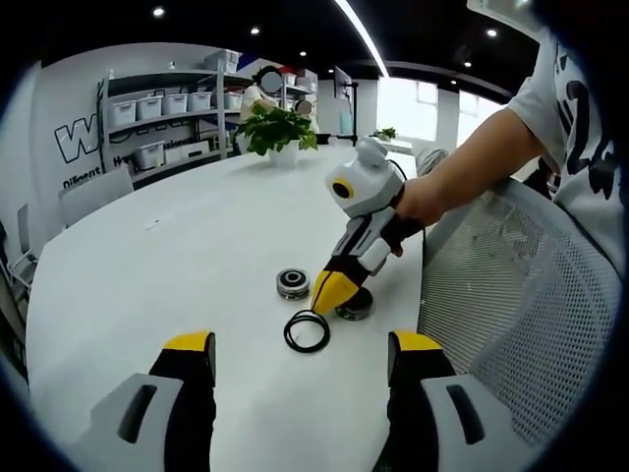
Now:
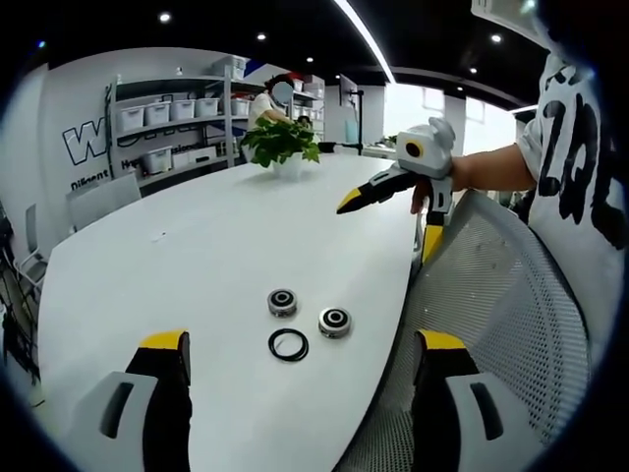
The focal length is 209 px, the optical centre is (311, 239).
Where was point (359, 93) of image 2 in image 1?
[353, 86]
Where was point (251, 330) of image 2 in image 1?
[259, 317]
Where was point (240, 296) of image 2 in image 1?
[244, 280]
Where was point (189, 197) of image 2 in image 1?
[183, 187]
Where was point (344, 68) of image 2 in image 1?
[338, 62]
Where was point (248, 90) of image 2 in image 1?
[241, 85]
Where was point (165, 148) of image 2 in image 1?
[157, 144]
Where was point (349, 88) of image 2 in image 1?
[343, 79]
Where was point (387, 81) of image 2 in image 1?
[381, 75]
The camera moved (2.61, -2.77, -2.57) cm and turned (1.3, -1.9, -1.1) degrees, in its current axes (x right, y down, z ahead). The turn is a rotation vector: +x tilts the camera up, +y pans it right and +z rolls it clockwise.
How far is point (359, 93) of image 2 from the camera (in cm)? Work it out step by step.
In image 1: (353, 86)
Lens distortion: too large to triangulate
Depth: about 176.9 cm
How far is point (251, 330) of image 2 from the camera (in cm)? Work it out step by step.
In image 1: (259, 317)
Lens distortion: too large to triangulate
Depth: about 25.1 cm
